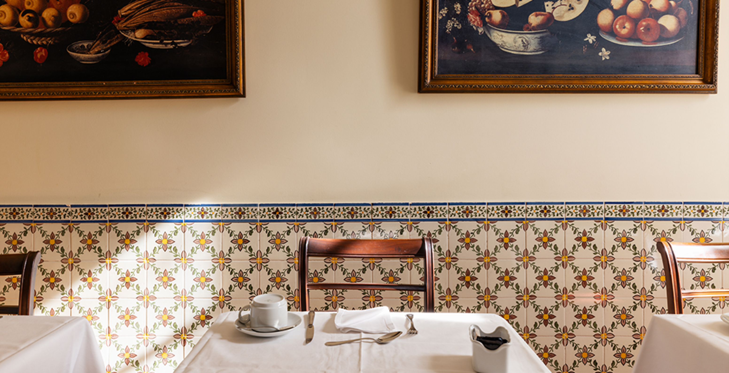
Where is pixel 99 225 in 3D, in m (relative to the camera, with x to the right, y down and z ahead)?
(-1.24, 0.18, 1.78)

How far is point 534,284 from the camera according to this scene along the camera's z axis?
1.77 metres

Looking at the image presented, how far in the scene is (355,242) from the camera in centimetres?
128

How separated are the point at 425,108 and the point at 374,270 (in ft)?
2.59

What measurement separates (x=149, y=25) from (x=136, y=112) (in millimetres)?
406

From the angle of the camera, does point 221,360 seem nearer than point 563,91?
Yes

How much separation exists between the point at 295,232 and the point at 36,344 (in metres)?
1.01

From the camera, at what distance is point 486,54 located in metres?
1.73

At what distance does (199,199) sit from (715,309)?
246 cm

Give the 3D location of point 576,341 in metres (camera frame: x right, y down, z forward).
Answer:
(0.99, 0.72, 1.77)

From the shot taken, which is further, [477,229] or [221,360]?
[477,229]

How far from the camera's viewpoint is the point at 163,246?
1783mm

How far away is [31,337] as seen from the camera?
2.97ft

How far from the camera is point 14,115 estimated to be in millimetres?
1801

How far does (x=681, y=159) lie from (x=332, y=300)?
1.74 meters

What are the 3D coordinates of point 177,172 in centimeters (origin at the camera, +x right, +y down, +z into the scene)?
(-88, -7, 179)

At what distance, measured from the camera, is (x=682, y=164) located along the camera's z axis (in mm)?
1762

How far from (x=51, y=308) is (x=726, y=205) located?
125 inches

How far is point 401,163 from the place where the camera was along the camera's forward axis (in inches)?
70.0

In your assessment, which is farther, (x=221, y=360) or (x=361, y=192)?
(x=361, y=192)

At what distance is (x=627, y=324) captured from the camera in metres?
1.76
